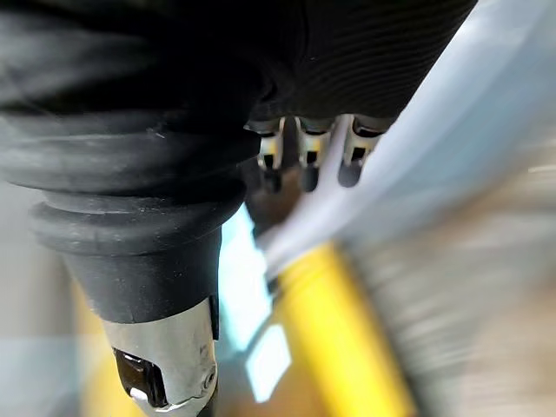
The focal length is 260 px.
- I'd like the distance from the camera to the surface at (323, 58).
- 2.1 inches
- Hey, which is nearer the camera, the surface at (142, 238) or the surface at (259, 114)?
- the surface at (142, 238)
- How far does the camera sit from the surface at (69, 105)?
- 1.5 inches
- Guess how far the surface at (158, 167) is from the lens.
- 1.7 inches
- i need the depth for the surface at (97, 46)
- 1.4 inches
